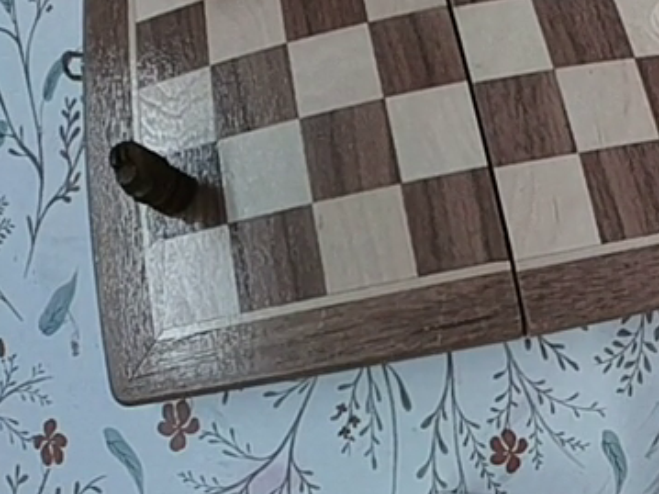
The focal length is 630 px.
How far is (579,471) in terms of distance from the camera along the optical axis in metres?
0.195

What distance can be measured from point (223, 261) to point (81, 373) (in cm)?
8.7

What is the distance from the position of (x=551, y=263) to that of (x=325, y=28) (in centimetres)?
11.2

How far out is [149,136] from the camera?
0.731 feet

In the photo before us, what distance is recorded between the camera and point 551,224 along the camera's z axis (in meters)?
0.187

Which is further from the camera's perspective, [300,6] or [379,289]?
[300,6]

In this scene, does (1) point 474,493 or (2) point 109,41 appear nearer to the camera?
(1) point 474,493

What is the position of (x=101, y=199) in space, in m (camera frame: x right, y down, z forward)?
(-0.085, -0.019, 0.223)

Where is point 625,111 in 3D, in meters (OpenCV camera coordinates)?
(0.096, -0.047, 0.188)

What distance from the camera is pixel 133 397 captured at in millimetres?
207

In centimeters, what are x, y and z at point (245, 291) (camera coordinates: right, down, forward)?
(-2.8, 1.4, 20.4)

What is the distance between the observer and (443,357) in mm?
212

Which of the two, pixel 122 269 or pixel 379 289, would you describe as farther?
pixel 122 269

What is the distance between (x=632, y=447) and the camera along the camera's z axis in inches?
7.56

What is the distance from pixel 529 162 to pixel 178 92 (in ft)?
0.415

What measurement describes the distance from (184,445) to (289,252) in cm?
8.7

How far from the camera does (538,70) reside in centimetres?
19.6

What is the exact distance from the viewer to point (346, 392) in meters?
0.217

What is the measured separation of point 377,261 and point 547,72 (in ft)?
0.280

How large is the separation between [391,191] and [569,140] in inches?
2.37

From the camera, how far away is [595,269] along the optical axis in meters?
0.182
